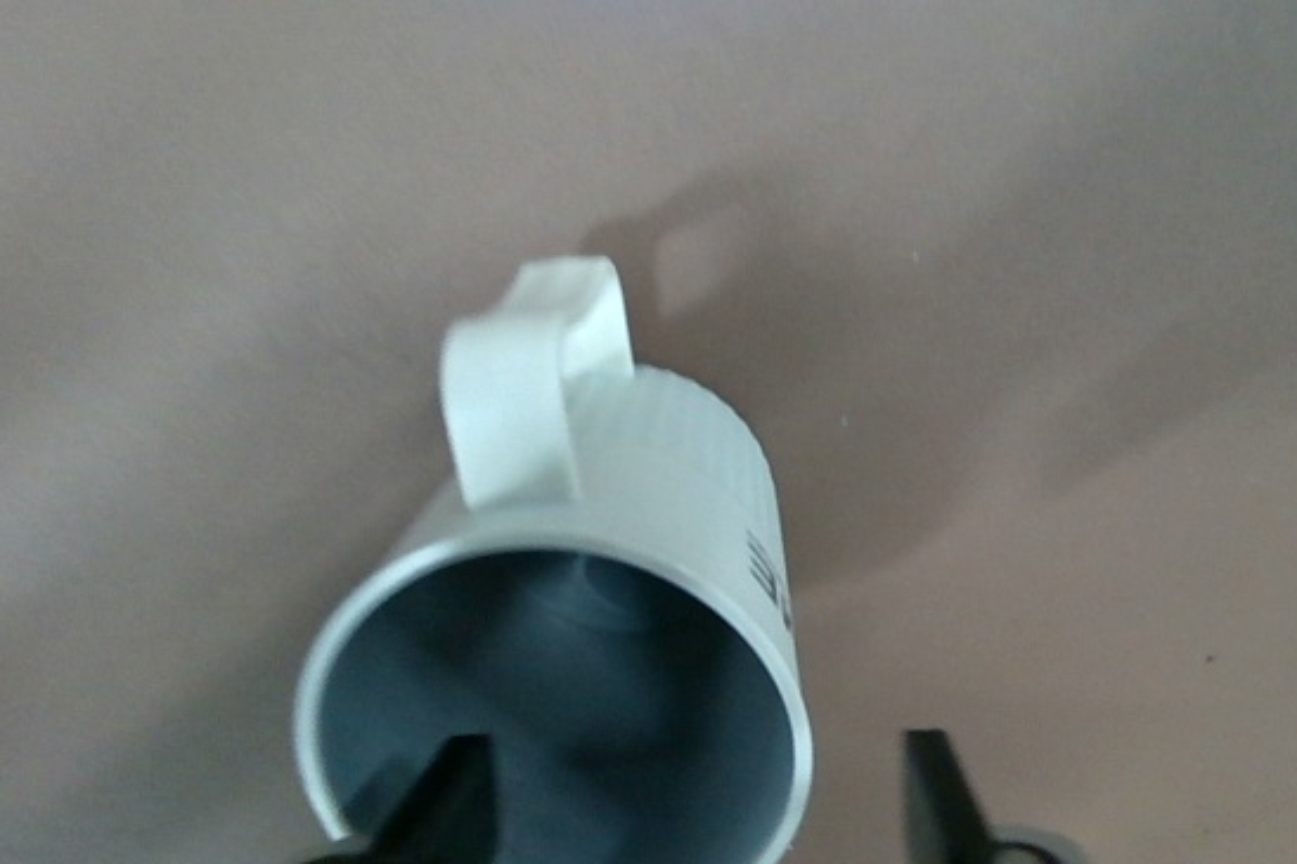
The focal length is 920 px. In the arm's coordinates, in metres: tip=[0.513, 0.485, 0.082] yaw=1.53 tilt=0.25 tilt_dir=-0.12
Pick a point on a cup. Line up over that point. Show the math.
Cup: at (607, 675)
Spot straight below the gripper: (714, 648)
Error right in the image ~ -0.025 m
Error up in the image ~ -0.008 m
Image right, in the arm's axes = (cos(yaw), sin(yaw)) = (cos(1.53), sin(1.53)) = (0.041, 0.999)
Image up, in the arm's axes = (-sin(yaw), cos(yaw)) = (-0.999, 0.041)
Move = error right * image right + error up * image up = -0.025 * (0.041, 0.999) + (-0.008) * (-0.999, 0.041) = (0.007, -0.025) m
Target = tip + move = (0.513, 0.485) + (0.007, -0.025) = (0.520, 0.460) m
Length of the move = sqrt(0.007**2 + (-0.025)**2) = 0.026 m
Lined up already (within 0.02 m)? 0.026 >= 0.02, so no
